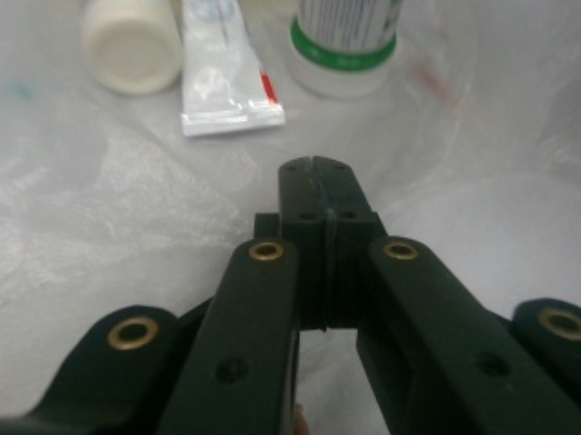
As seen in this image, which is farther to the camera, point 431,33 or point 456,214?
point 431,33

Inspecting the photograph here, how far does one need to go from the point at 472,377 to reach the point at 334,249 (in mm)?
29

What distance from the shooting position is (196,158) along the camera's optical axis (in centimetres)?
12.8

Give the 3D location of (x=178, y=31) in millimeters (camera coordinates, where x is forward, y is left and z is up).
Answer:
(149, 42, 70)

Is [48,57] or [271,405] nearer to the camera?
[271,405]

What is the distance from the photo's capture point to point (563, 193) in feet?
0.438

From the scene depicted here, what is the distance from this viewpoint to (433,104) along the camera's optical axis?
0.492 feet

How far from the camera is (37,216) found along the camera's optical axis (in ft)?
0.373

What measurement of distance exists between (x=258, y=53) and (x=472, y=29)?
99mm

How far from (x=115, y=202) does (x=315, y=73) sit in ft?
0.271

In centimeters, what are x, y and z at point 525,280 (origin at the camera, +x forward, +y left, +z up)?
(11.6, -6.9, -1.9)

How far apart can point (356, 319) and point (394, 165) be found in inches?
3.18

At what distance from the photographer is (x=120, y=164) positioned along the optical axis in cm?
12.5

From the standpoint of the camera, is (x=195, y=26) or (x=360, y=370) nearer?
(x=360, y=370)

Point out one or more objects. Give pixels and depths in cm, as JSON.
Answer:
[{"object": "tube", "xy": [224, 73], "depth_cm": 14.3}, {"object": "white bottle", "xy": [131, 46], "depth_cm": 13.0}, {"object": "green-banded bottle", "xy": [345, 42], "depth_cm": 13.3}]

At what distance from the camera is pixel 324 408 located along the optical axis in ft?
0.310

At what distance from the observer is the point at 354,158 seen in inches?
5.27

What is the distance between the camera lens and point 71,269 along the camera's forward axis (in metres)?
0.107
